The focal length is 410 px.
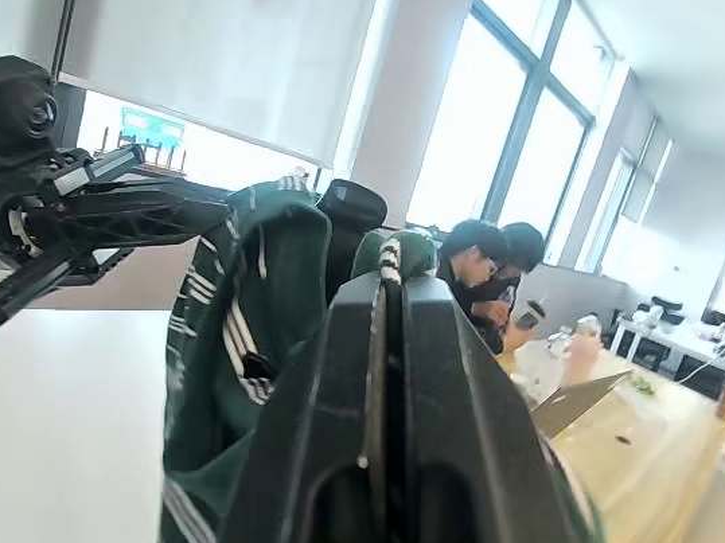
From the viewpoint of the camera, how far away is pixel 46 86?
9.50 inches

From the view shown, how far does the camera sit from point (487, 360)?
2.57 inches

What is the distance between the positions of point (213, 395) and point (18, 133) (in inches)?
7.69

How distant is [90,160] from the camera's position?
0.809 ft

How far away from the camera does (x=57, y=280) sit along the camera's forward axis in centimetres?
21.7

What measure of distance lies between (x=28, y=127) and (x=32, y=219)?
0.182 ft

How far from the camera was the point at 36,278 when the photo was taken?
0.21 meters

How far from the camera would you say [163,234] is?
0.22 meters

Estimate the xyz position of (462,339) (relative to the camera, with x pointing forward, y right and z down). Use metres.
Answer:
(0.067, 0.017, 0.011)

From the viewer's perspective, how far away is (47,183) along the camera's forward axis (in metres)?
0.23

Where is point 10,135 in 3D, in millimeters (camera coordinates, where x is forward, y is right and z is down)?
(230, -191, -74)

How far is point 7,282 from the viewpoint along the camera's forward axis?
0.20 meters

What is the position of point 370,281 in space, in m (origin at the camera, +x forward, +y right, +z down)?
(0.082, 0.002, 0.002)

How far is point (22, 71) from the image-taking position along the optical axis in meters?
0.23
